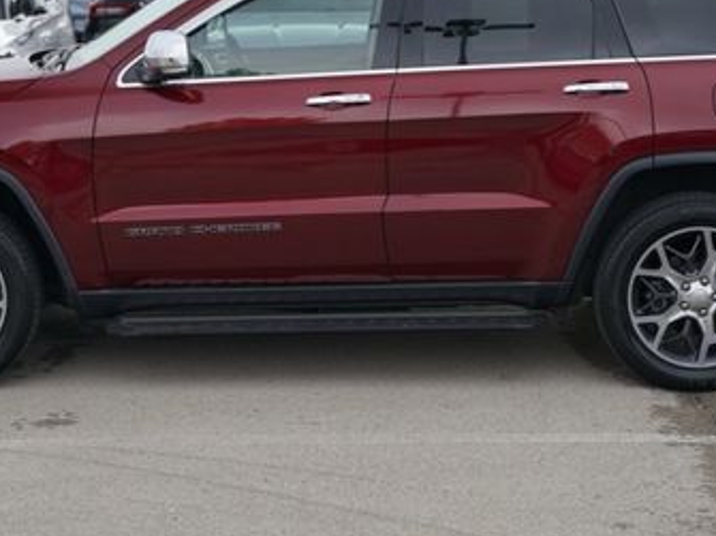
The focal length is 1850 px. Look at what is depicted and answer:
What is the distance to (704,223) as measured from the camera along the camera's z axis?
7424 millimetres

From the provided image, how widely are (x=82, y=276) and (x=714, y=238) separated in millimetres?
2565

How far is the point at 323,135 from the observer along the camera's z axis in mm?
7360

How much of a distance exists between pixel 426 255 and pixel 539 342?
125 cm

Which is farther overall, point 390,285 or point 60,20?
point 60,20

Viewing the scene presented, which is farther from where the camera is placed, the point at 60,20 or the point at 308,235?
the point at 60,20

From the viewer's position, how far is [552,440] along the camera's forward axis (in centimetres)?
685

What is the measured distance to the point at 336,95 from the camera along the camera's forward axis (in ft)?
24.2

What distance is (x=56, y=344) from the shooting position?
28.0ft

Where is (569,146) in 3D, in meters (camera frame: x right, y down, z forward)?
(0.84, -0.49, 7.37)

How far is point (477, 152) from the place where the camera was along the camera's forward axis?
738 cm

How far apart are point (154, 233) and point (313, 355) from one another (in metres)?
1.19

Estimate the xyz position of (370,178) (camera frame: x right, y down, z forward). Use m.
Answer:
(0.05, -0.36, 7.39)

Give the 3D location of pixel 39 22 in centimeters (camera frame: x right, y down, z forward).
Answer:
(-229, -177, 1322)

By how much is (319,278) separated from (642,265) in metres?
1.30

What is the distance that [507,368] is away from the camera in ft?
26.3

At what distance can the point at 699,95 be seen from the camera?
7.40 meters

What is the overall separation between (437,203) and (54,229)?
1545 mm

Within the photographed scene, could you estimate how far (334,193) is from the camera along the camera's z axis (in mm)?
7396

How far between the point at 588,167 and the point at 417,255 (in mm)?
767
